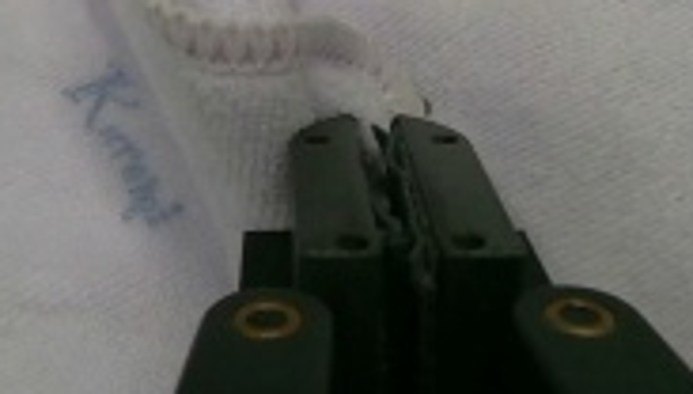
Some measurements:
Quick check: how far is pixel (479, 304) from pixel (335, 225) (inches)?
Around 0.7 inches.

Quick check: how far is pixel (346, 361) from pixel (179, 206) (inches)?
Around 2.9 inches.

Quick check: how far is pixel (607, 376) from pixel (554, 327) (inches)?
Around 0.3 inches.

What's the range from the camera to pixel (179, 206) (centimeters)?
14.6 centimeters from the camera.

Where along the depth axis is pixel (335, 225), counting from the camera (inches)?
Depth: 3.4 inches.

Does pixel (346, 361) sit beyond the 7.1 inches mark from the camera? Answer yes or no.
no

